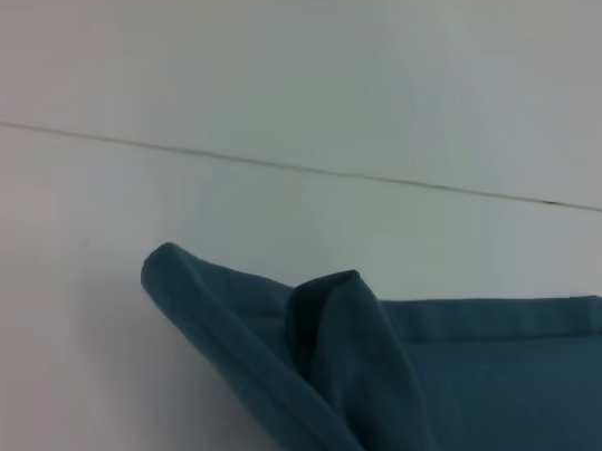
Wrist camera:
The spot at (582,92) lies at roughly 27 in from the camera.
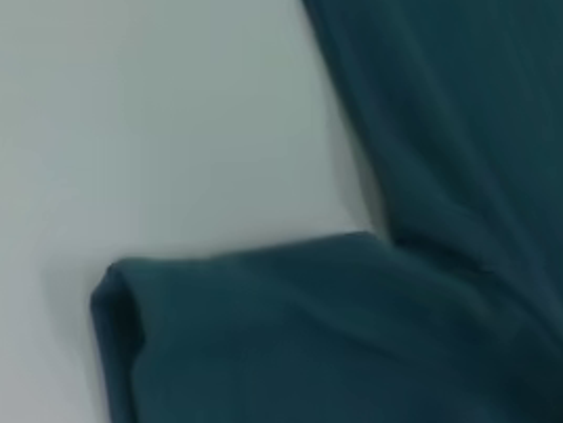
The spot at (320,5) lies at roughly 13 in from the camera.
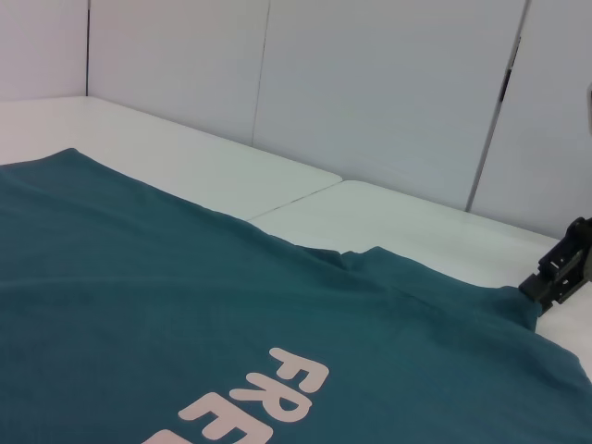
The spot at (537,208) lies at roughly 31 in from the camera.
